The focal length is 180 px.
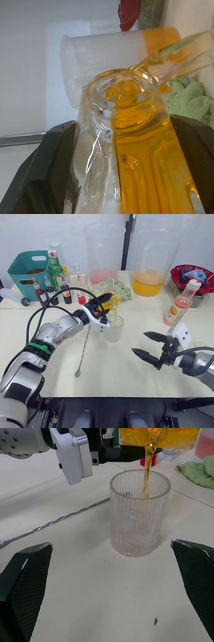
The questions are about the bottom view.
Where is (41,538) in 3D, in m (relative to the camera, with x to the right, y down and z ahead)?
(-0.101, 0.006, 0.267)

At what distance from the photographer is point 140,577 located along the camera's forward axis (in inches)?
8.72

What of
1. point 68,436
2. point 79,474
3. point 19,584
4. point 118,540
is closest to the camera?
point 19,584

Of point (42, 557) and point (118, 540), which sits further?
point (118, 540)

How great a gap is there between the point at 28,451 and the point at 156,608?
0.241 m

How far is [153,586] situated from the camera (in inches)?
8.33

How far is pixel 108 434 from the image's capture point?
46.2 centimetres

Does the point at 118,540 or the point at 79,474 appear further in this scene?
the point at 118,540

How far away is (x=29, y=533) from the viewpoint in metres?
0.275

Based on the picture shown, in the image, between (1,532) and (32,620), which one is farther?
(1,532)

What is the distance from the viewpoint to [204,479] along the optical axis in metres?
0.359

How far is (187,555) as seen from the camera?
91 mm

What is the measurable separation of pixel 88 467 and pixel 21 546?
161mm

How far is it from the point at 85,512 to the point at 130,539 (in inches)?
4.86

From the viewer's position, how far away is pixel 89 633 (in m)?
0.174

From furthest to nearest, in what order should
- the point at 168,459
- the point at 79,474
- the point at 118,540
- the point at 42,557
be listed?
the point at 168,459 → the point at 118,540 → the point at 79,474 → the point at 42,557

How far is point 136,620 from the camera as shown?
0.604 feet

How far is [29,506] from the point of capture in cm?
32.7

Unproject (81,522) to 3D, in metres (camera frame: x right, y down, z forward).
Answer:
(-0.042, -0.021, 0.293)

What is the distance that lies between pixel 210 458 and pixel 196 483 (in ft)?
0.191

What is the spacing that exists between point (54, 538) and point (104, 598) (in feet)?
0.406

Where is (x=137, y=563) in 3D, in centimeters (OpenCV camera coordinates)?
(4.0, 3.7, 23.7)

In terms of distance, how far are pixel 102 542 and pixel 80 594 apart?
89 millimetres
